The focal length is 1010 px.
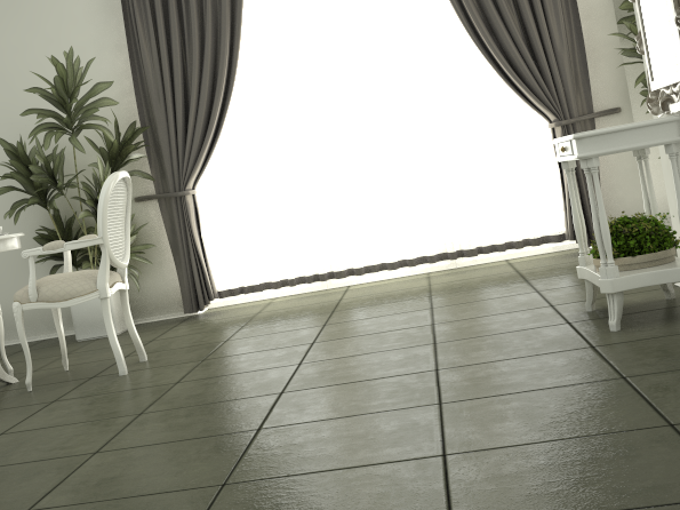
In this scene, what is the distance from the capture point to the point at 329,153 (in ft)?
24.8

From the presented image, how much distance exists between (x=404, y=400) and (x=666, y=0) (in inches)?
78.0

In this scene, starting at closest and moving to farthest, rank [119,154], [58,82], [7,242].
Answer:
[7,242] < [58,82] < [119,154]

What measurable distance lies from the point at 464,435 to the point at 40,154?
4.79 m

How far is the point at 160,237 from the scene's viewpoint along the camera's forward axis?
7.73 meters

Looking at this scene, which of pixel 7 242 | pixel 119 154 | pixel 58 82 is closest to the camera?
pixel 7 242

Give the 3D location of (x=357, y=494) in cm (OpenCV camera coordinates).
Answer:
(4, 59, 254)

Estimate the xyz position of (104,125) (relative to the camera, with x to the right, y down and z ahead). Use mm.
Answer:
(-1828, -1008, 7691)

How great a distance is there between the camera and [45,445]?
3.76m

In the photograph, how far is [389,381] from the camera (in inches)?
153

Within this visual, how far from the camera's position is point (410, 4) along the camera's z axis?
24.1 ft

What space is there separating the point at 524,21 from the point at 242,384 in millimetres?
3949

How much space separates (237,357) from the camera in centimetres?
516

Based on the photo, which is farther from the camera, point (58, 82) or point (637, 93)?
point (637, 93)

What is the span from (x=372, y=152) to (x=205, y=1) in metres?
1.67

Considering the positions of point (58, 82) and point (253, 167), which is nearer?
point (58, 82)

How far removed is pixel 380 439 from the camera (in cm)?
304

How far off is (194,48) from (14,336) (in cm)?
272

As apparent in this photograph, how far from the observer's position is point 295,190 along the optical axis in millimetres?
7532

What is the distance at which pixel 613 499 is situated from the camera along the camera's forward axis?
2.23 m

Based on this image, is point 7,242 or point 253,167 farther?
point 253,167

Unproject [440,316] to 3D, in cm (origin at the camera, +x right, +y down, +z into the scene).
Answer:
(52, 32, 540)

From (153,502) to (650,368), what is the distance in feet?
5.49
